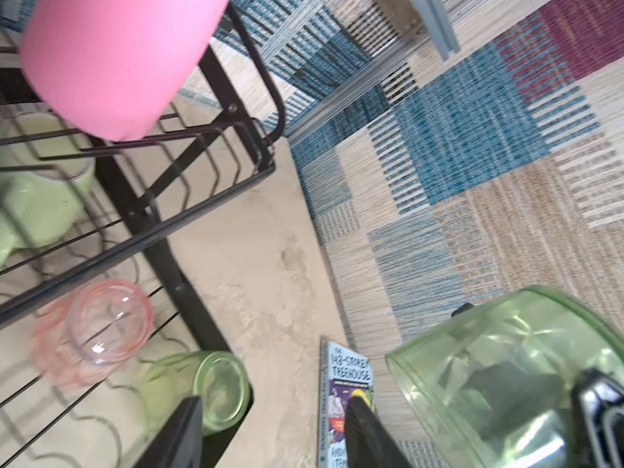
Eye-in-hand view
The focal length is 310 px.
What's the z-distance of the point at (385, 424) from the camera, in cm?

68.7 cm.

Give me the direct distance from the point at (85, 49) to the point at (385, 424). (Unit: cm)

77.4 cm.

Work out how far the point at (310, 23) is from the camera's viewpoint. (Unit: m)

0.528 m.

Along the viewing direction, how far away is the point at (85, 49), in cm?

13.2 cm.

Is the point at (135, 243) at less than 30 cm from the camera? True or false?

True.

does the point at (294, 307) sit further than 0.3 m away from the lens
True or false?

True.

